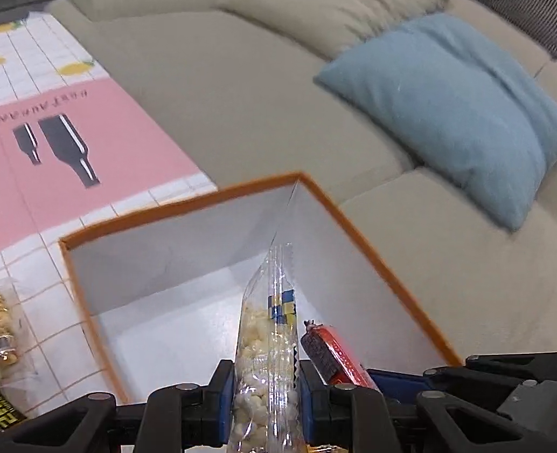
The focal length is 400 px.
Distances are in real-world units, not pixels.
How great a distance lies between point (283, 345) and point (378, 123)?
59.8cm

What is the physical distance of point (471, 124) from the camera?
0.574 metres

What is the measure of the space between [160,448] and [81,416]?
0.026 metres

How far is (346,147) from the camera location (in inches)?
23.80

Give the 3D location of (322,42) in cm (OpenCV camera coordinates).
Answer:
(9.3, -39.3, 78.9)

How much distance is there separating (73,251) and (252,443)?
20.0 cm

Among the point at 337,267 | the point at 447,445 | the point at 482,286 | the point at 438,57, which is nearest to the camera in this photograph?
the point at 447,445

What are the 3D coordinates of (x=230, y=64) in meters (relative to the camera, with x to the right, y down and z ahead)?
(-0.088, -0.303, 0.707)

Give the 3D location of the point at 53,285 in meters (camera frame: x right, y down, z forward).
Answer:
(-0.214, 0.050, 0.336)

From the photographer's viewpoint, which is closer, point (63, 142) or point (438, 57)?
point (63, 142)

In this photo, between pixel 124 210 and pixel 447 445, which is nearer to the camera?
pixel 447 445

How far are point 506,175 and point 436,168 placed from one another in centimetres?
11.8

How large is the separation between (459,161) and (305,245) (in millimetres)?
344

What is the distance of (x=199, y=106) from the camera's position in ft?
1.954

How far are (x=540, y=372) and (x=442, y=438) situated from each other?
12.6 cm

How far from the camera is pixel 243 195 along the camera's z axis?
33.1 centimetres

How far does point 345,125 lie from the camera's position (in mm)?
641

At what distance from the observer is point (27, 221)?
1.228ft

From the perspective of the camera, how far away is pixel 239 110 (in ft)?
1.994

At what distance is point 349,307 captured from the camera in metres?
0.349

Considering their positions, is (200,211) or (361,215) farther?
(361,215)

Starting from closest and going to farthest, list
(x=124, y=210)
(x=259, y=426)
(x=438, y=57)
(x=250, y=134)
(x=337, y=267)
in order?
1. (x=259, y=426)
2. (x=337, y=267)
3. (x=124, y=210)
4. (x=250, y=134)
5. (x=438, y=57)

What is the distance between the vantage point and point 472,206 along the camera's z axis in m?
0.575
